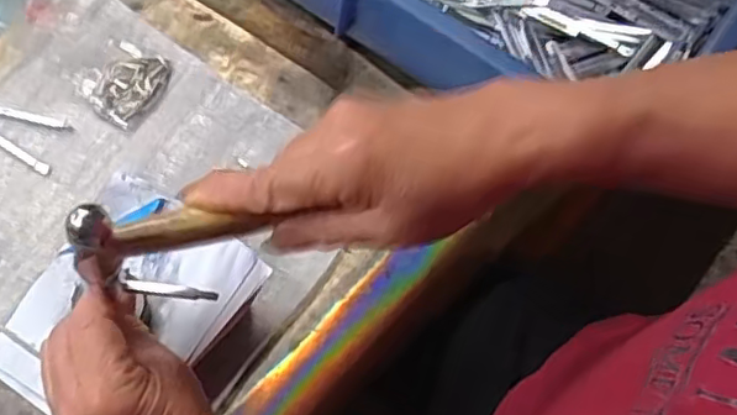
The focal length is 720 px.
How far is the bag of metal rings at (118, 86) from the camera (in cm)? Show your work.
Opposite edges: (160, 54), (97, 117)
Physical span: about 6.0 cm
Apparent span = sqrt((160 - 97)^2 + (117 - 54)^2) = 89 px
Distance = focal length * physical span / apparent span = 720 * 6.0 / 89 = 48.5 cm
